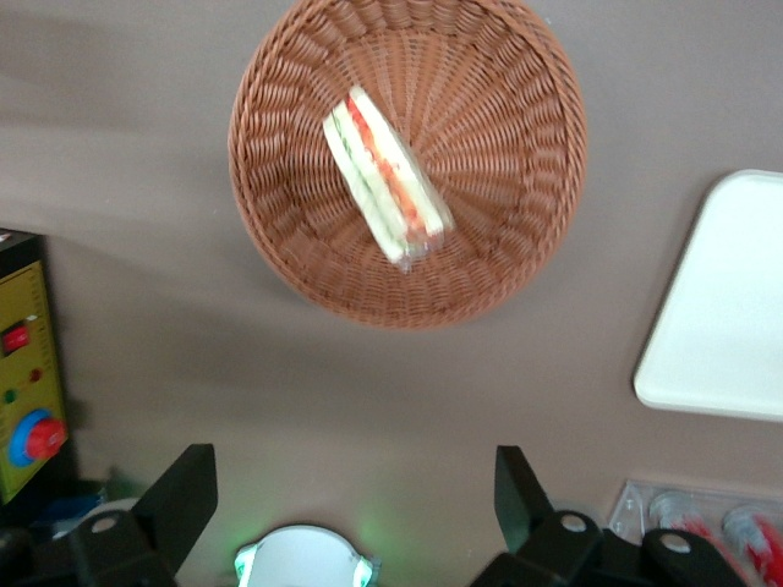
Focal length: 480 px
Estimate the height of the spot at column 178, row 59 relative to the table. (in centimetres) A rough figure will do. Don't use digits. zero centimetres
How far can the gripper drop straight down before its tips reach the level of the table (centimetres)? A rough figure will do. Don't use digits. thirty-three centimetres
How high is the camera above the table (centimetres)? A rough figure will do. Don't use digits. forty-five centimetres
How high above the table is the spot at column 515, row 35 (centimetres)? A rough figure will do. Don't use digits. five centimetres
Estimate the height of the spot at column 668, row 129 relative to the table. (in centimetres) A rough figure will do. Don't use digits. zero centimetres
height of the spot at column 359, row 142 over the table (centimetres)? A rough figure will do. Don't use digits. six centimetres
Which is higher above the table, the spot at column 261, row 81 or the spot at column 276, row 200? the spot at column 261, row 81
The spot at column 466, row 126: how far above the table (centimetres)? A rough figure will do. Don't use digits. two centimetres
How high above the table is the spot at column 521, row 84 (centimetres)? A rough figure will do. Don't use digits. two centimetres
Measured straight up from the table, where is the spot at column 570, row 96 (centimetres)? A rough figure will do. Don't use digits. six centimetres
